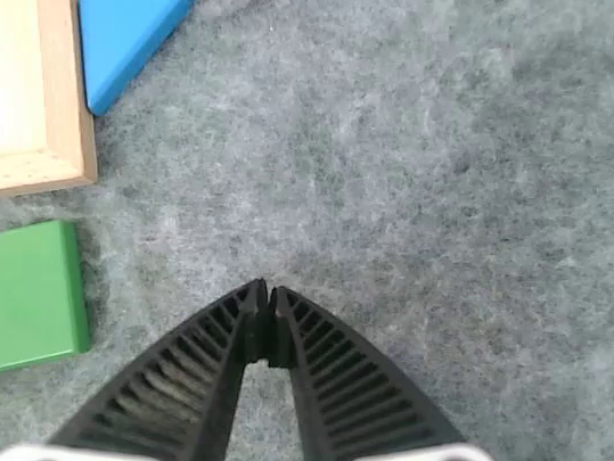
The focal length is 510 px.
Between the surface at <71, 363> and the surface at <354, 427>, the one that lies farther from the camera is the surface at <71, 363>.
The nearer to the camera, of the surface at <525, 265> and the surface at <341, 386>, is the surface at <341, 386>.
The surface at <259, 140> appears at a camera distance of 15 cm.
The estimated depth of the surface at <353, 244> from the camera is 14 cm.
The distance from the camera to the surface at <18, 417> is 14 cm.
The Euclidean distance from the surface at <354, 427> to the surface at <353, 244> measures 6 cm.
